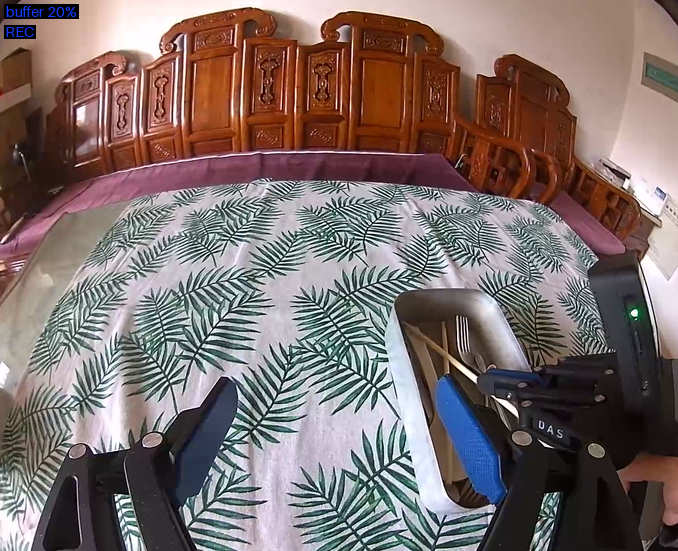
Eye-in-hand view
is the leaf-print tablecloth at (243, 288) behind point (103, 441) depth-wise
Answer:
Yes
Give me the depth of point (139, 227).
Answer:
448 mm
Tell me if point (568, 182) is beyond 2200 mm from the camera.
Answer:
No
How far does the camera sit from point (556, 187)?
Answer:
702 mm
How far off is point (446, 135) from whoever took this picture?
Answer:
1131 mm
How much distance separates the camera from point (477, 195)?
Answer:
629 mm
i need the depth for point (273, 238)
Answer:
426 mm
